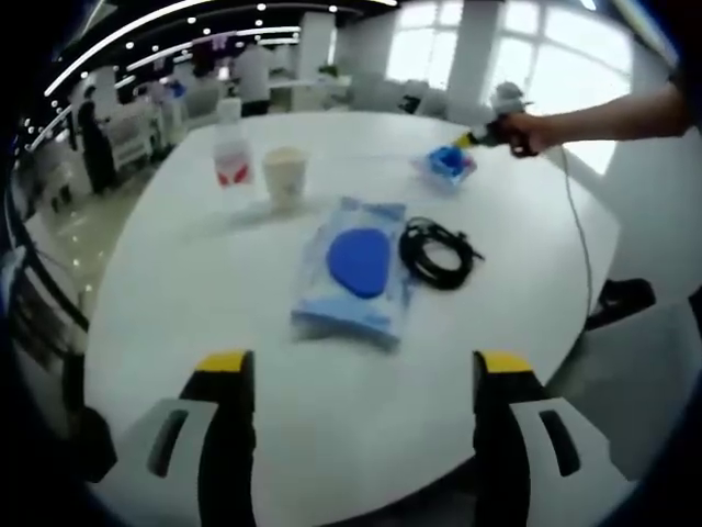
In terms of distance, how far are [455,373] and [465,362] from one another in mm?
18

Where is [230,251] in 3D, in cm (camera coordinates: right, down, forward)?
(-16.7, -0.9, 26.9)

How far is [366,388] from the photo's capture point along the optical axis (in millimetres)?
180

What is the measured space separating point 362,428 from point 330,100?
3301 mm

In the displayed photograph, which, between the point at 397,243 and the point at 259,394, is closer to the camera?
the point at 259,394

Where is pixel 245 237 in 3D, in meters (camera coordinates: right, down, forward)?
(-0.157, -0.029, 0.291)

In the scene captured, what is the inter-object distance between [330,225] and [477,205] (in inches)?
12.69

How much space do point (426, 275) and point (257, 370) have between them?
8.23 inches

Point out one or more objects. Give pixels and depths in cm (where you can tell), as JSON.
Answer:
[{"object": "small blue packet", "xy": [448, 164], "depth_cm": 44.3}, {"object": "paper cup", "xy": [284, 176], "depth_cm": 29.8}, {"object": "coiled black cable", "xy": [437, 253]}, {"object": "blue wipes pack", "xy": [353, 269], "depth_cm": 26.0}, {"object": "clear bottle", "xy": [230, 148]}]

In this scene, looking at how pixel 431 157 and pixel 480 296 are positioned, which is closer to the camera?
pixel 480 296

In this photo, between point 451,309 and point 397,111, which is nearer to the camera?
point 451,309

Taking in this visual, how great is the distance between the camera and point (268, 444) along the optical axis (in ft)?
0.431

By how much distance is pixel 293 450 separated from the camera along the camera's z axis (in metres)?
0.132

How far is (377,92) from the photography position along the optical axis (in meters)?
2.123

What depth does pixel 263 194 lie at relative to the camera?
369mm

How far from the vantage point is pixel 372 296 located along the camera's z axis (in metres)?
0.241

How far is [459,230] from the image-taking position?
1.195 ft

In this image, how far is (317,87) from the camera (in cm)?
236.4
